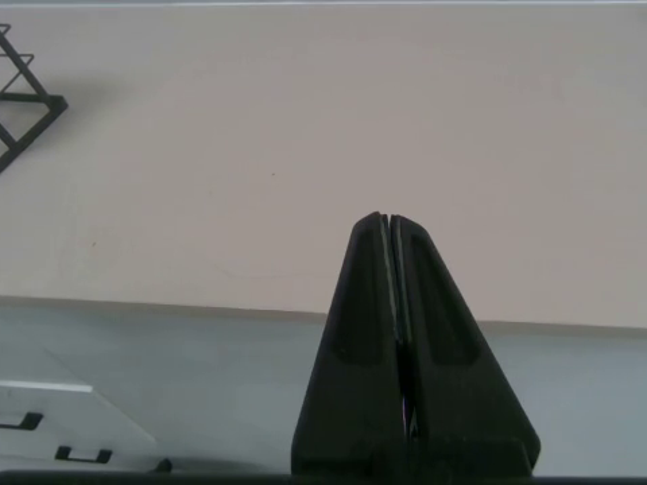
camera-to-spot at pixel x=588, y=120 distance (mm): 461
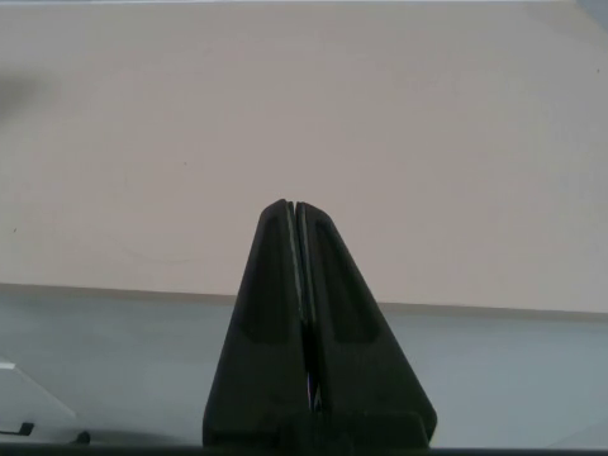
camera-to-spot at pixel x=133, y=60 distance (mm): 558
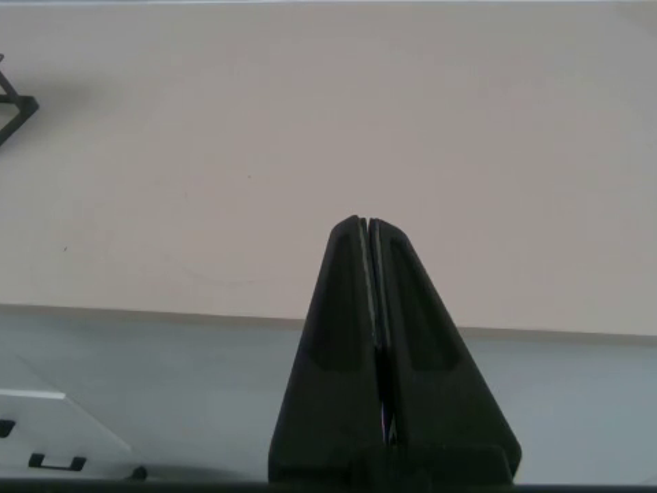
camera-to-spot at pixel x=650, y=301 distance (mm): 326
